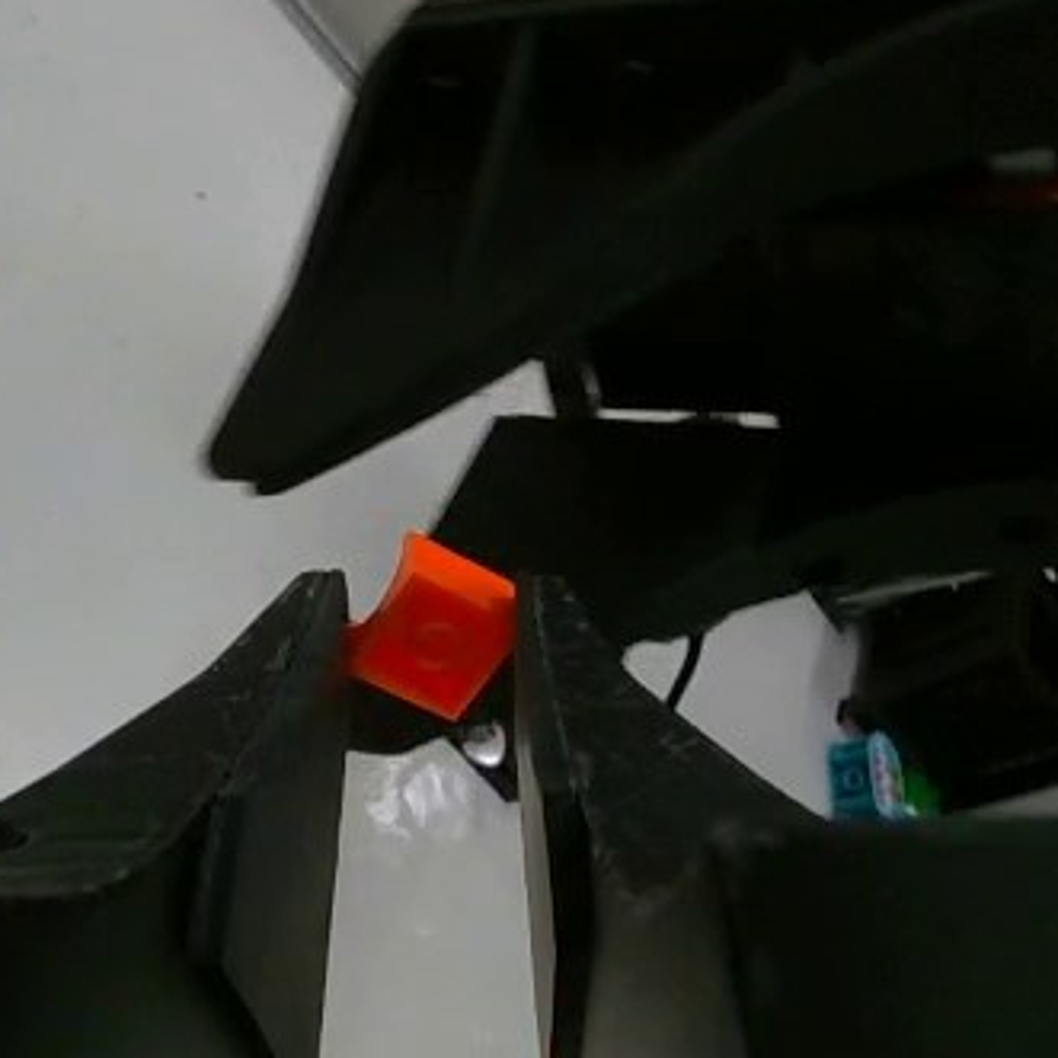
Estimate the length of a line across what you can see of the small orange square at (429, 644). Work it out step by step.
Actual span ~ 1.9 cm
Edge pixels: (403, 697), (470, 563)
Span in the image = sqrt((470 - 403)**2 + (697 - 563)**2) = 150 px
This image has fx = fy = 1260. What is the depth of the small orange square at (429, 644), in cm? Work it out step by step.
Distance from the camera = focal length * actual span / span in the image = 1260 * 1.9 / 150 = 16.0 cm
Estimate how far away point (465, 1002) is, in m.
0.496
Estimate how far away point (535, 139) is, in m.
0.175
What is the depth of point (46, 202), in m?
0.516
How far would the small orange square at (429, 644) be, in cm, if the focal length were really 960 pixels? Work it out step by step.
Distance from the camera = focal length * actual span / span in the image = 960 * 1.9 / 150 = 12.2 cm
